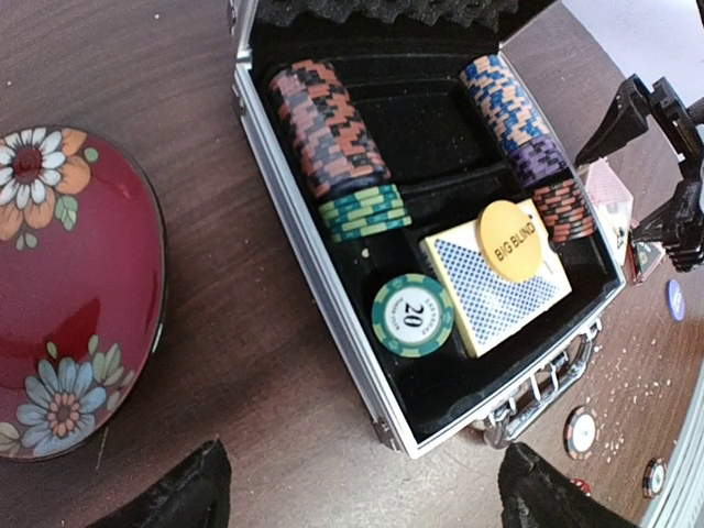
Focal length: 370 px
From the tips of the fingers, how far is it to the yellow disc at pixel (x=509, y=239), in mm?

147 mm

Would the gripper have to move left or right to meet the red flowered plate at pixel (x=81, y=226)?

left

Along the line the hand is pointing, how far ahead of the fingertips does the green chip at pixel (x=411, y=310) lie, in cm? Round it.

9 cm

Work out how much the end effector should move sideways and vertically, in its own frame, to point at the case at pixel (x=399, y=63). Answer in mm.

right by 20 mm, up by 122 mm

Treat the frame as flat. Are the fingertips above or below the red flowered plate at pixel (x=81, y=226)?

below

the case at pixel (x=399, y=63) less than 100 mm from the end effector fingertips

no

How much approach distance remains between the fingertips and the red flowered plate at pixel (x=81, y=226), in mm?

71 mm

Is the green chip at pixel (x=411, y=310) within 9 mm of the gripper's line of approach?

no

